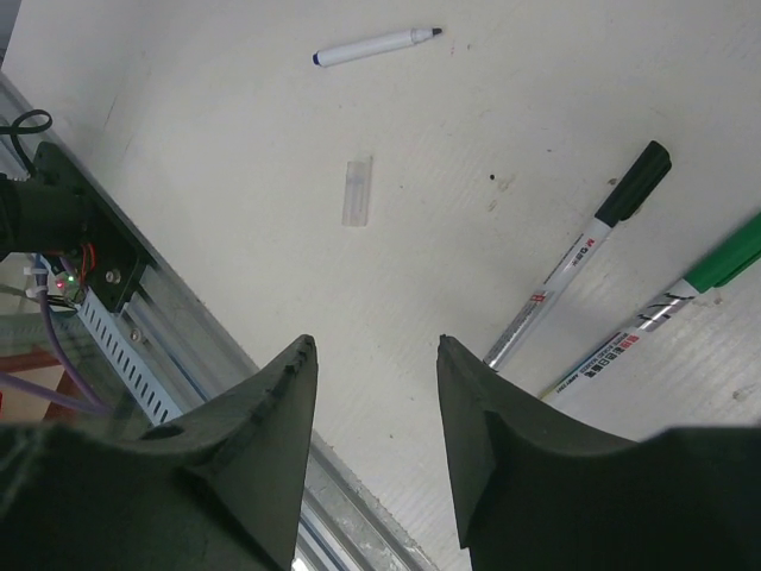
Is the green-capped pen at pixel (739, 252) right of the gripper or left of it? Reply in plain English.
right
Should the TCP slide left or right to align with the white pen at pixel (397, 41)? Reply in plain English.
For the white pen at pixel (397, 41), it's right.
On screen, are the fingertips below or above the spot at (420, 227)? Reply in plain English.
In the image, the fingertips are below the spot at (420, 227).
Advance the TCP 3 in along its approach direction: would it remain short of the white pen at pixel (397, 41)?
yep
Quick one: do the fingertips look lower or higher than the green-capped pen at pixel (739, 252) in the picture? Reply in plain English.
The fingertips are lower in the picture.
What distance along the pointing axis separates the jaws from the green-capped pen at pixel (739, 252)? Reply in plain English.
Something like 2.2 in.
